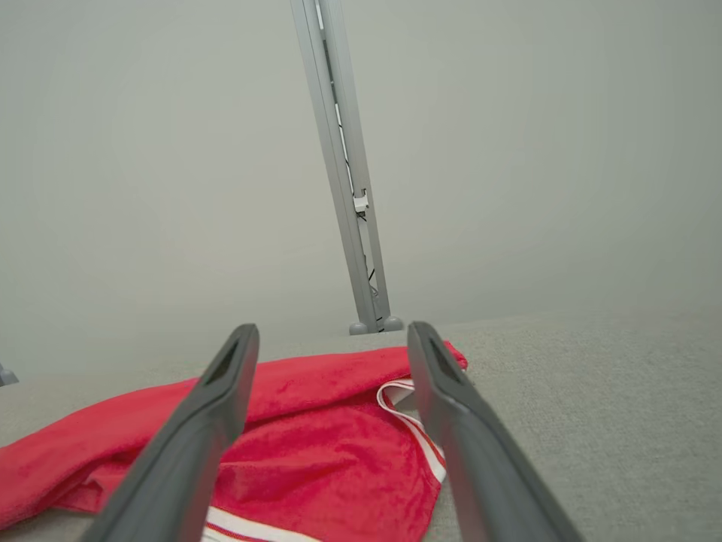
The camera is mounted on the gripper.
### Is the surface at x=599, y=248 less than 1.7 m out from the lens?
yes

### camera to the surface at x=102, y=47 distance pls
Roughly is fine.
0.60 m

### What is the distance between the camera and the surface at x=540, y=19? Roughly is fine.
0.57 m

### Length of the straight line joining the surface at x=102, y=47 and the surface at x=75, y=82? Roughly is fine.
0.08 m

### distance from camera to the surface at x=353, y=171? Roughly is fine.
0.66 m

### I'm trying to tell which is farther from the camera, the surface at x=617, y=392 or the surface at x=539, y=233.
the surface at x=539, y=233

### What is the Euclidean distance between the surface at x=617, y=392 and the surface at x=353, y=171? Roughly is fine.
0.50 m

